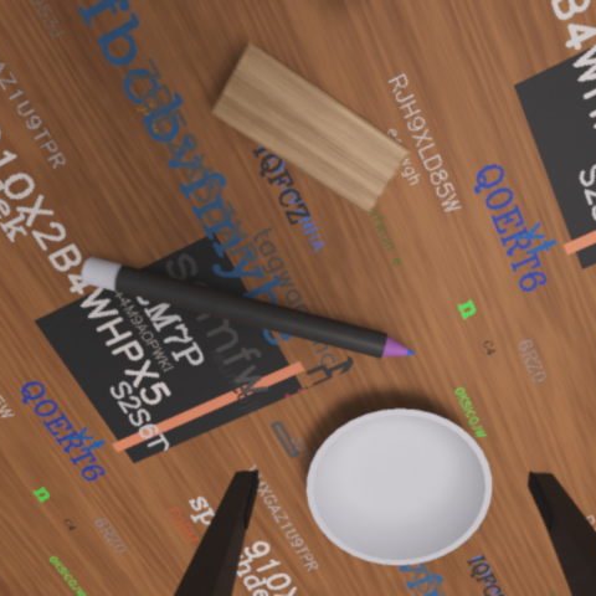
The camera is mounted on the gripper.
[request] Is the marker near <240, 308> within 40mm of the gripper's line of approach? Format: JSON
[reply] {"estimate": false}
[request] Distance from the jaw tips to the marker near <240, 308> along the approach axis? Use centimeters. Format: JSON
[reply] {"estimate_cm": 12}
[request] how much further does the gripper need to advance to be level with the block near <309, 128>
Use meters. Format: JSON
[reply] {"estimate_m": 0.10}
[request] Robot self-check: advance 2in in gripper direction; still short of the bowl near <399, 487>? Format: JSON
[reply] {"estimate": true}
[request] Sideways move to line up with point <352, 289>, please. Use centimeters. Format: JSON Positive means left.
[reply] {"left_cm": 1}
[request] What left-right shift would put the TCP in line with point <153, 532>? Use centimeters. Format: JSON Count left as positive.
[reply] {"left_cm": 12}
